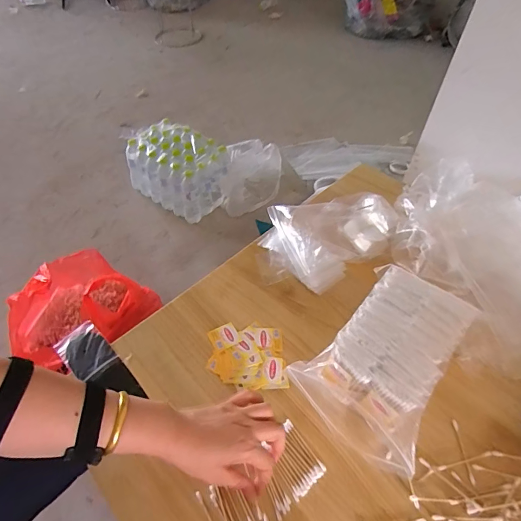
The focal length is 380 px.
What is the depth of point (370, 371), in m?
0.485
